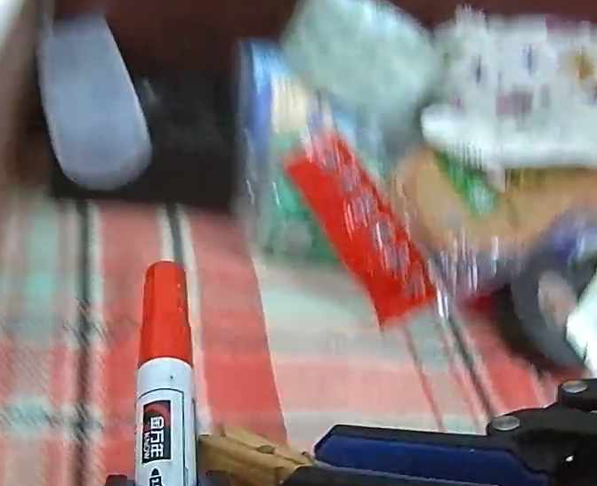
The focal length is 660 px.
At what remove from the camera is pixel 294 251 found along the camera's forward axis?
35.9 cm

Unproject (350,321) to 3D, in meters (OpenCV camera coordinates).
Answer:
(0.028, 0.040, 0.344)

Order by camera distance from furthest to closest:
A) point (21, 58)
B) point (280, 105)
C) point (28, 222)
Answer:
1. point (280, 105)
2. point (28, 222)
3. point (21, 58)

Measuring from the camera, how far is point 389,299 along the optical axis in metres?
0.336

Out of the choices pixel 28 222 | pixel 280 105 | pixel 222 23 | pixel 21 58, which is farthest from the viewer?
pixel 222 23

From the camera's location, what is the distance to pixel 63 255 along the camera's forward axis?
32.4cm

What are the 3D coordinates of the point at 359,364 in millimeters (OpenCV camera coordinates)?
(30, 58, 322)

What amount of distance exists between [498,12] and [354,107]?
162 millimetres

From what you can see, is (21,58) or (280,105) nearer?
(21,58)

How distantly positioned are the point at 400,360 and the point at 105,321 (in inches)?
5.81

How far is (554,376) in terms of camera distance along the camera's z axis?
1.190 feet

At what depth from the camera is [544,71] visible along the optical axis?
15.14 inches

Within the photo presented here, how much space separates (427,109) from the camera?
1.266 ft

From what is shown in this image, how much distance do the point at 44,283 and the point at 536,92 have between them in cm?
30.9

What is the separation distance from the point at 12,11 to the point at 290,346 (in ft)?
0.667

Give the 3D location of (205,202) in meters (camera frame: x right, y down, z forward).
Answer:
(-0.052, -0.023, 0.375)

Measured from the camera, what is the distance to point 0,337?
0.271 metres

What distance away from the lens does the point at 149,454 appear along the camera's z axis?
0.449 ft

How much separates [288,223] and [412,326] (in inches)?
3.43

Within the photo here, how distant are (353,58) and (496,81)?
9.6 centimetres

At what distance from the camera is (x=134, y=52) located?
0.413m

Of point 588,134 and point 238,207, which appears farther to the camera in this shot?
point 588,134

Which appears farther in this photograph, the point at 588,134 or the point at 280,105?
the point at 588,134
